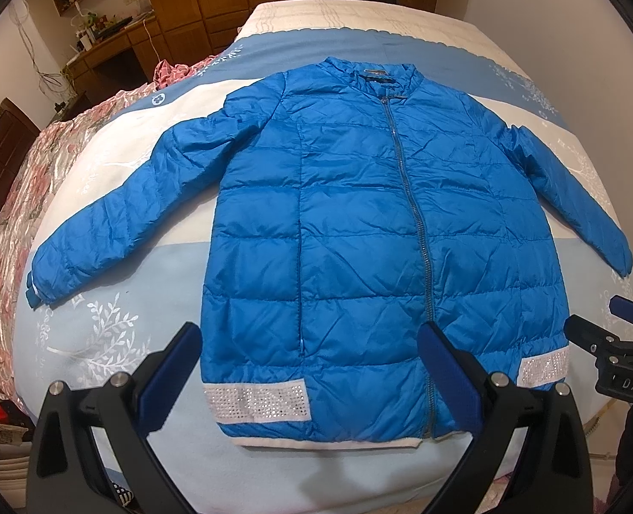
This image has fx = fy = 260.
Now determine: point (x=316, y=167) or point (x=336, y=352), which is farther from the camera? Point (x=316, y=167).
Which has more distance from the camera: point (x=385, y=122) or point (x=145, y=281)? Point (x=385, y=122).
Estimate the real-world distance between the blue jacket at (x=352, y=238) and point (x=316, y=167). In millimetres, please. 103 mm.
